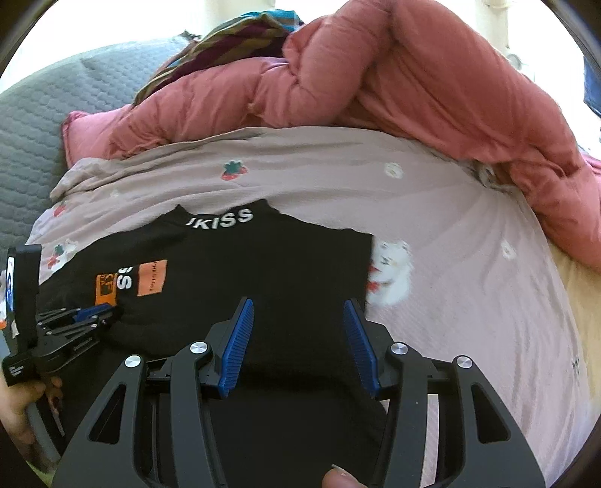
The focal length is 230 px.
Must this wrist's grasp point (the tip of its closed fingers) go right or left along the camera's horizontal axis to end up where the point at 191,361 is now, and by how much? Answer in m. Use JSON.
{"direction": "left", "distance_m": 0.038}

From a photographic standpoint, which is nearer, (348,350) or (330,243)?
(348,350)

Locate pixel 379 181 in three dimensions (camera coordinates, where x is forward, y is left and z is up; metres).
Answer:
(0.345, -0.129, 0.105)

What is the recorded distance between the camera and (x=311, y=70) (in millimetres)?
341

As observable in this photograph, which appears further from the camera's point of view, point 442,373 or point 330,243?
point 330,243

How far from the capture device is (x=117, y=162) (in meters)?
0.454

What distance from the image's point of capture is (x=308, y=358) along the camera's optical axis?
170 mm

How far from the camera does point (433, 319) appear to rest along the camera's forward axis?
190mm

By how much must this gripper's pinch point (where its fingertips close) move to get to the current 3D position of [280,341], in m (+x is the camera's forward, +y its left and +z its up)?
(0.053, 0.016, -0.043)

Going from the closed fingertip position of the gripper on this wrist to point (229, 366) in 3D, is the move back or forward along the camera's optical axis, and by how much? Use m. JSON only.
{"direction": "back", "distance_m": 0.056}

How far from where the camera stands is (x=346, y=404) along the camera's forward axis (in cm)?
14.3

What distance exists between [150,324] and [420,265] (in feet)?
0.977

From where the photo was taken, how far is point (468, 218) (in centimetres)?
27.8

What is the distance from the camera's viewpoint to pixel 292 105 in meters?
0.388

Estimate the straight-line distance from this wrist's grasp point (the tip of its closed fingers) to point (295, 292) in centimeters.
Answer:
8.7

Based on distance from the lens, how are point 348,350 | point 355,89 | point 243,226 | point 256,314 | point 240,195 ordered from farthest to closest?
1. point 355,89
2. point 240,195
3. point 243,226
4. point 256,314
5. point 348,350

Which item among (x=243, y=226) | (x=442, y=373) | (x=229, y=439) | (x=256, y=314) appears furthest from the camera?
(x=243, y=226)

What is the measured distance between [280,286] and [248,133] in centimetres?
36.3

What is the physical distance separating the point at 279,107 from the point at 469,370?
0.478m

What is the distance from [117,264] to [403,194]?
1.410ft

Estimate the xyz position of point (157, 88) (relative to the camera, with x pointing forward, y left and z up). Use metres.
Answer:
(0.428, 0.382, 0.429)

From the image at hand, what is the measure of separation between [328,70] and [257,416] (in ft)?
1.639

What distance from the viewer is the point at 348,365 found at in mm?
163

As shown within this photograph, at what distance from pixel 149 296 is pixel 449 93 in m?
0.533

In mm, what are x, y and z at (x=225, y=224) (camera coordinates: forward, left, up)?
(287, 95, 29)

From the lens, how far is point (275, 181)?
352 millimetres

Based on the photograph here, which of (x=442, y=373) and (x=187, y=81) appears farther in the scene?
(x=187, y=81)
